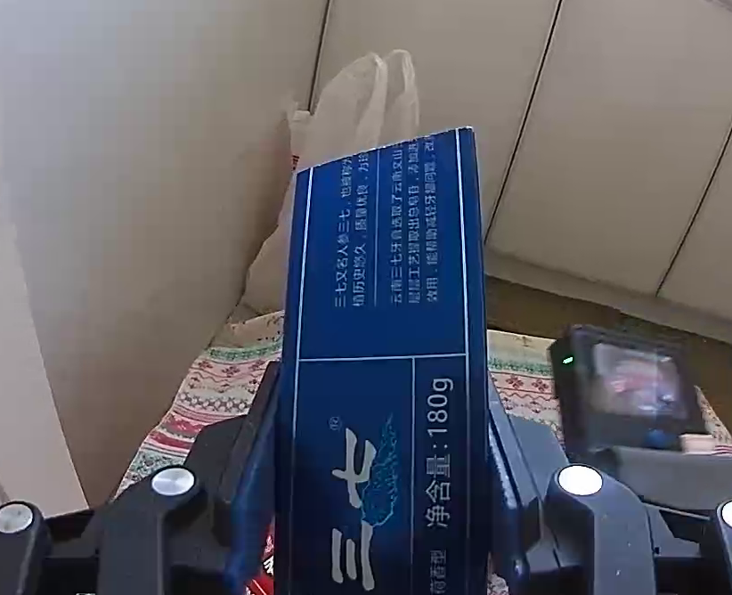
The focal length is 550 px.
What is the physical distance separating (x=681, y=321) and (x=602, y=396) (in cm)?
105.0

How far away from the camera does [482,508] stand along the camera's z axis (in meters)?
0.090

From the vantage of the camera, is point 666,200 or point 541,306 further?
point 541,306

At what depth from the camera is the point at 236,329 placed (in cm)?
60.6

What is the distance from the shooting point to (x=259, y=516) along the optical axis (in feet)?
0.276

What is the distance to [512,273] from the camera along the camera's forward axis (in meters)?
1.142

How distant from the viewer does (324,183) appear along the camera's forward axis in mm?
120

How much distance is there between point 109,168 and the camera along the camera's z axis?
0.443 m

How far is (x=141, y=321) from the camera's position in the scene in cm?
58.8

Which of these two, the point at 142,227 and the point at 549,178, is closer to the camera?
the point at 142,227

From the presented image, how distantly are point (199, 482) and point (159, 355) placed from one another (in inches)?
24.69

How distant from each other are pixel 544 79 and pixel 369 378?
0.943m

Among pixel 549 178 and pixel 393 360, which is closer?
pixel 393 360

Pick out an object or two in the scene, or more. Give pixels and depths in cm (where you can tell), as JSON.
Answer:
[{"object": "blue box", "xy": [384, 412], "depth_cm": 10.0}, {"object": "red cup", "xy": [259, 585]}]

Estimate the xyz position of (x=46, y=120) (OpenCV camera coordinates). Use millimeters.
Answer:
(-234, -123, 335)

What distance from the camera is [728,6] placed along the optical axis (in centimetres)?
72.8

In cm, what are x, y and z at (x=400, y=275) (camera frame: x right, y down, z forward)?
(0.7, -0.4, 10.7)
